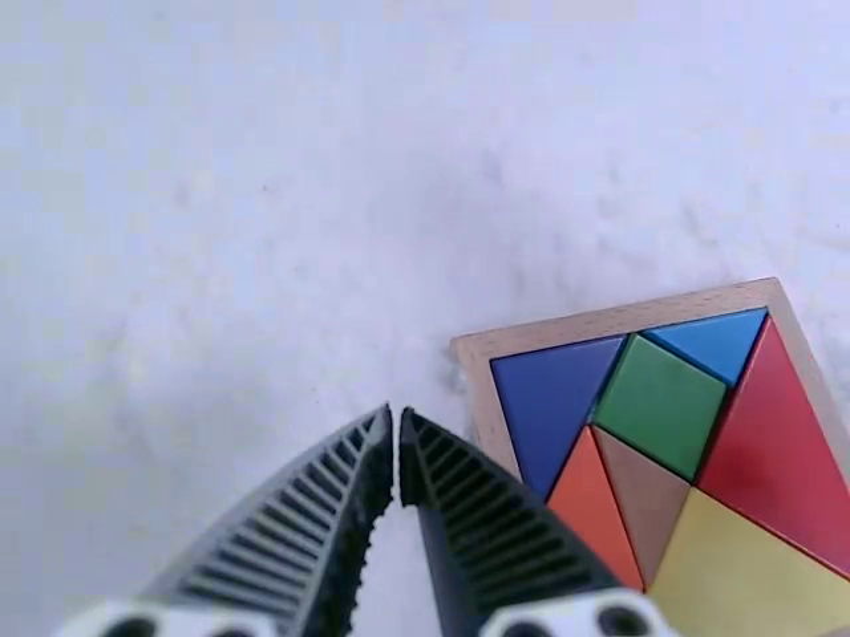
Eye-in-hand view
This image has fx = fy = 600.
<question>Is a gripper opening of 0.08 m wide enough to fit around the green square?</question>
<answer>yes</answer>
<question>What is the camera-frame offset (left/right, up/down, forward/back) of the green square located at (659,404) relative to the small blue triangle located at (547,388)? A rough figure will do.</question>
<answer>right: 0.03 m, down: 0.01 m and forward: 0.00 m</answer>
